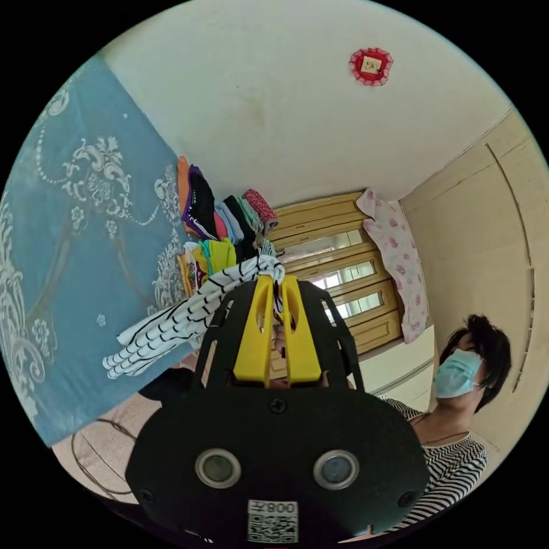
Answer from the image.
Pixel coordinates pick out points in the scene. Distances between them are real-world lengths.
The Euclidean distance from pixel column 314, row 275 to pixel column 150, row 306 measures 2.27 m.
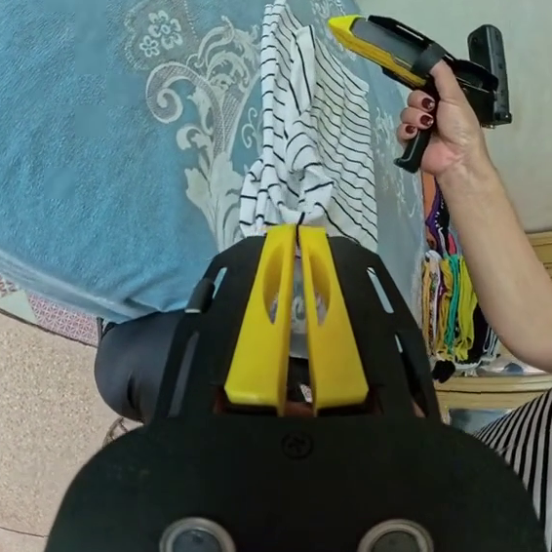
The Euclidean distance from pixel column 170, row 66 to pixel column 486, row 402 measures 3.20 m.
